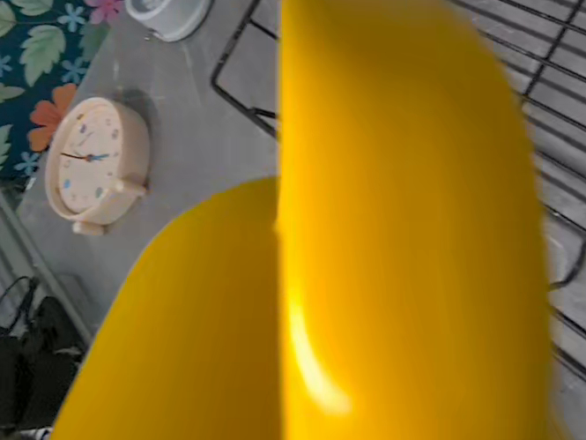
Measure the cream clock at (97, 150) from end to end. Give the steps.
Real size ≈ 13.4 cm
Opposite edges: (91, 234), (101, 98)
Size in pixels = sqrt((101 - 91)^2 + (234 - 98)^2) = 136 px
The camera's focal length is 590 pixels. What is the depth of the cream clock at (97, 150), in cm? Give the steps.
Depth = focal length * real size / size in pixels = 590 * 13.4 / 136 = 58.1 cm
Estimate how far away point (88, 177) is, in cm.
61.4
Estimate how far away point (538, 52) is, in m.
0.412
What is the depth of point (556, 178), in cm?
38.6
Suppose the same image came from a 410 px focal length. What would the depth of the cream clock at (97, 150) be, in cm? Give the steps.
Depth = focal length * real size / size in pixels = 410 * 13.4 / 136 = 40.4 cm
